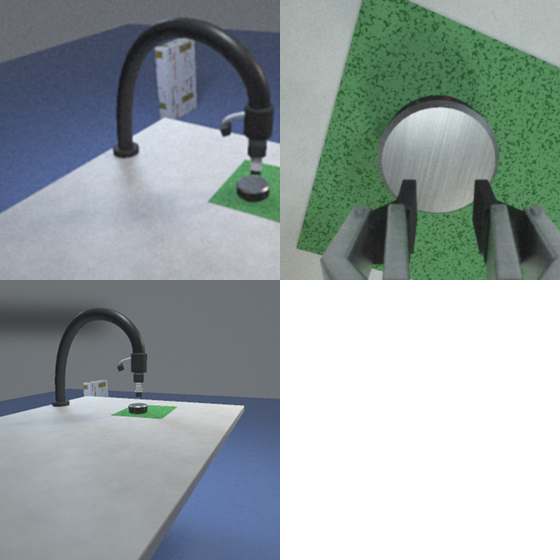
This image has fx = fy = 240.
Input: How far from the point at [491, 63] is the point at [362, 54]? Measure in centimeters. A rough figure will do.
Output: Just about 9cm.
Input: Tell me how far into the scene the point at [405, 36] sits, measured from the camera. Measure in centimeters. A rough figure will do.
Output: Approximately 17cm.
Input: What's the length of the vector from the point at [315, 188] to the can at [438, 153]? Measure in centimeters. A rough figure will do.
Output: About 12cm, straight-line.
